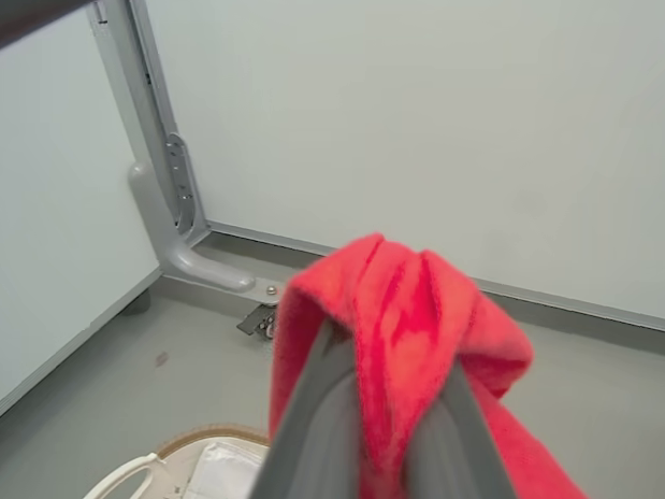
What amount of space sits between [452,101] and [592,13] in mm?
174

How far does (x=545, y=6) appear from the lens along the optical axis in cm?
51.6

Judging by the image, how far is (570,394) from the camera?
2.180 feet

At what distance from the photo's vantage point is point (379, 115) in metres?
0.67

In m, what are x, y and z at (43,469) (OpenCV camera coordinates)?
(-0.349, 0.266, 0.658)

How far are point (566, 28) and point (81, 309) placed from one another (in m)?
0.67

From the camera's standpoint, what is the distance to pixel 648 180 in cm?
56.4

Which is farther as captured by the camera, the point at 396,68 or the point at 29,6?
the point at 396,68

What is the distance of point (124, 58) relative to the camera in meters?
0.73

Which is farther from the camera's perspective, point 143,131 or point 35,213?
point 143,131

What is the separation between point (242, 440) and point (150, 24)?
57.6 centimetres

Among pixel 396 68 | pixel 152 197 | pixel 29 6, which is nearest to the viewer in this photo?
pixel 29 6

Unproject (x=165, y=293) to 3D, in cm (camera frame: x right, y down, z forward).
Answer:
(-27.9, 7.3, 90.9)

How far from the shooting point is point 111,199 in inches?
28.05

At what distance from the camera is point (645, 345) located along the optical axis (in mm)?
717

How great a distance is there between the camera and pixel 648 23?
48.3 cm

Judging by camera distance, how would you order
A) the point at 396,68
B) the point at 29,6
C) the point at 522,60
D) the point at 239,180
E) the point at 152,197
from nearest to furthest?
the point at 29,6
the point at 522,60
the point at 396,68
the point at 152,197
the point at 239,180

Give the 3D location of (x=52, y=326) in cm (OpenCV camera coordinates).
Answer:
(-34.8, 9.5, 67.6)

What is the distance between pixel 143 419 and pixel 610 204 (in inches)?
25.26

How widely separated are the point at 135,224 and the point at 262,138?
0.22 metres

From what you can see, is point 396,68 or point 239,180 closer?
point 396,68

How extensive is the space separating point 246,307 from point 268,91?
1.117 feet

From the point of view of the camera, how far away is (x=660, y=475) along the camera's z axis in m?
0.56
